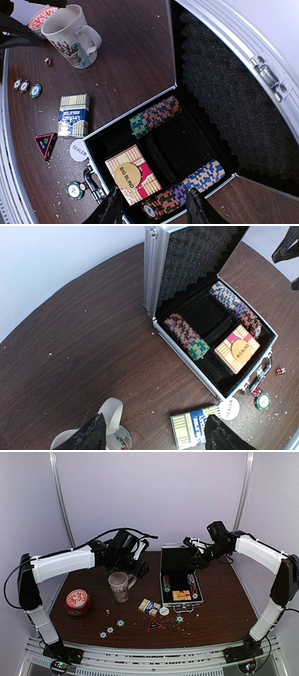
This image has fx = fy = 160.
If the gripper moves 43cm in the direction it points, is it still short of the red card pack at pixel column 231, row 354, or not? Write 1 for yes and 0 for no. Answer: 0
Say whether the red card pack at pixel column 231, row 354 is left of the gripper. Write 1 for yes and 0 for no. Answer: 0
